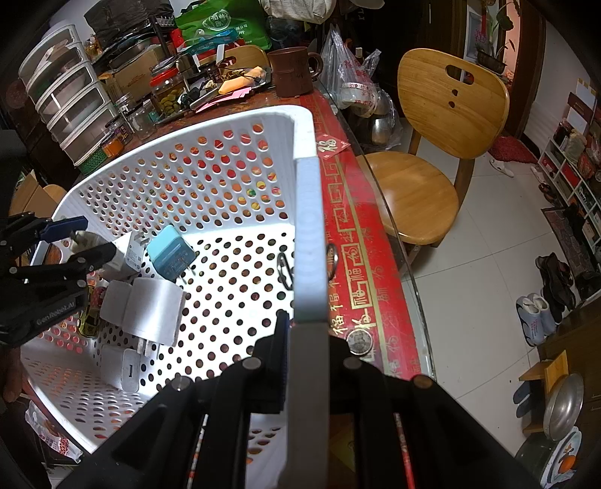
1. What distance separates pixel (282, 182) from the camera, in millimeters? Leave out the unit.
187
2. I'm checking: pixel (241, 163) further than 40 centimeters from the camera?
no
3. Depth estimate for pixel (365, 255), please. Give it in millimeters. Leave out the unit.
213
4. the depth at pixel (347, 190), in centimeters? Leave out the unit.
25.7
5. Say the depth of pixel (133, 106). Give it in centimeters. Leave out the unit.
42.5
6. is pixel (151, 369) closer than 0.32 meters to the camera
yes
